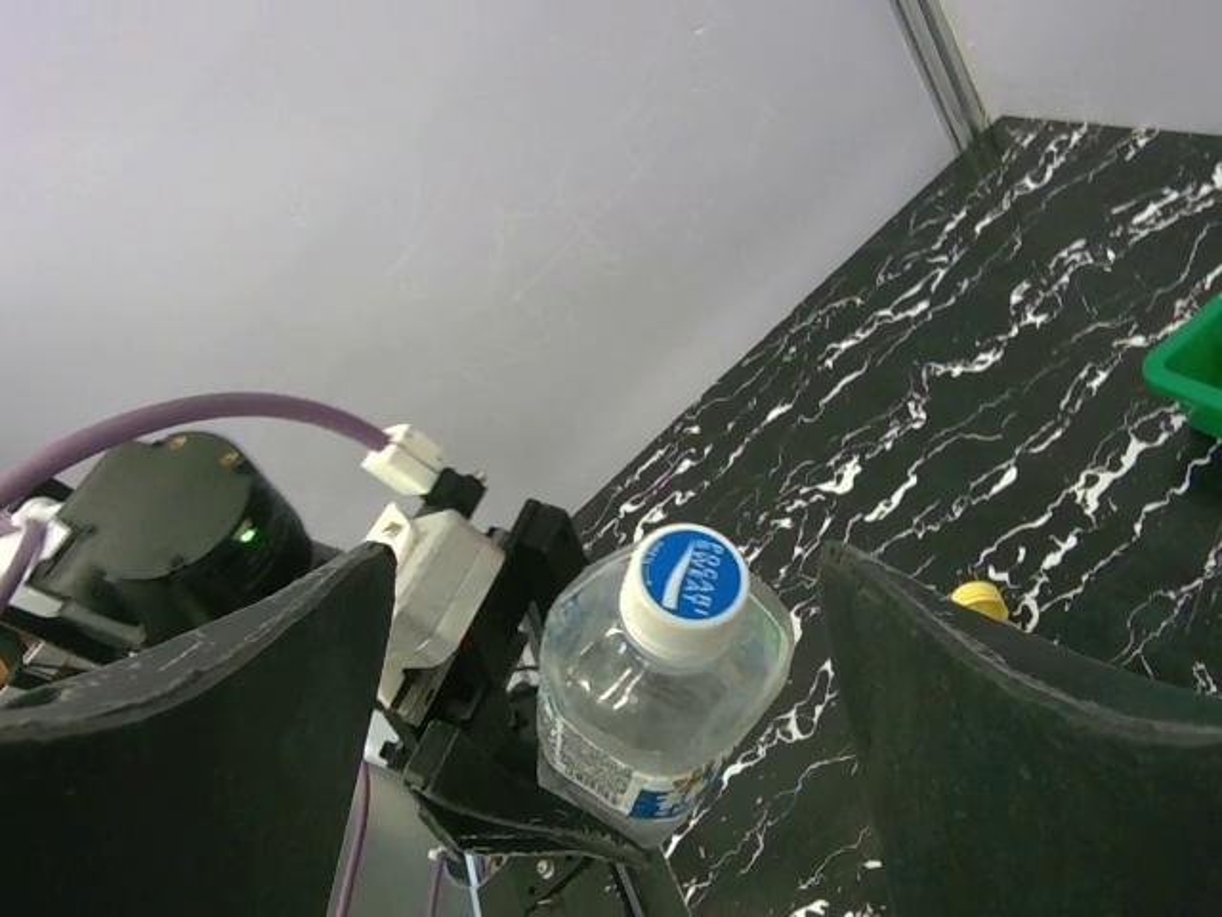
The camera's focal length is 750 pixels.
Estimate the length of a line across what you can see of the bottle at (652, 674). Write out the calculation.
Physical size ≈ 6.4 cm
Opposite edges: (555, 606), (742, 738)
Apparent size = sqrt((742 - 555)^2 + (738 - 606)^2) = 229 px
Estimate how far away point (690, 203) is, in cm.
77.7
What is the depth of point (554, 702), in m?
0.208
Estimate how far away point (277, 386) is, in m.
0.733
